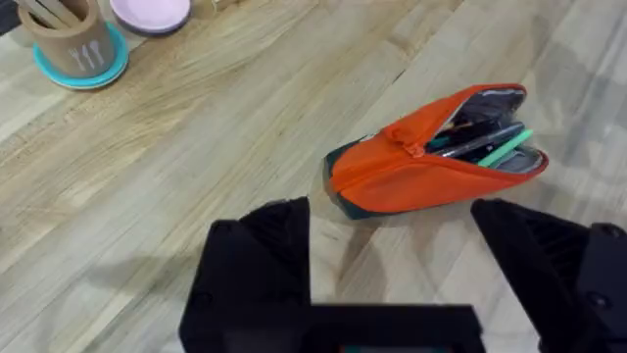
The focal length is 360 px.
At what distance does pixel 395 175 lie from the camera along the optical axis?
316 millimetres

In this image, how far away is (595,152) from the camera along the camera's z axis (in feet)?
1.625

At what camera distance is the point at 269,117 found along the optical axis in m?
0.389

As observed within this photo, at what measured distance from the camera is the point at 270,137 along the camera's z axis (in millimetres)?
382

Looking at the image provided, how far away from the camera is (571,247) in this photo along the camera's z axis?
12.8cm

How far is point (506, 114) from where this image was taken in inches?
15.76

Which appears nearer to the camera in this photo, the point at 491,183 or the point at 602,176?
the point at 491,183

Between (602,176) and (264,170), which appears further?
(602,176)

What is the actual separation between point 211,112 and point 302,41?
0.144 metres

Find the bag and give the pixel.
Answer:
[430, 161]

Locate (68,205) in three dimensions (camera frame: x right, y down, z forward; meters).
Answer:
(-0.215, 0.022, 0.316)

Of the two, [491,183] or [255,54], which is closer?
[491,183]

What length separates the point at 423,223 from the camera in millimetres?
398

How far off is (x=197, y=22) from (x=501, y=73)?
1.321 feet

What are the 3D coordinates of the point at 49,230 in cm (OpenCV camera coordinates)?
(-22.5, 4.4, 30.7)

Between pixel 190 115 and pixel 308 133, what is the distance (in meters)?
0.125

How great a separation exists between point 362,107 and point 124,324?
12.79 inches

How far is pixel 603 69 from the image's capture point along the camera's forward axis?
0.552 m
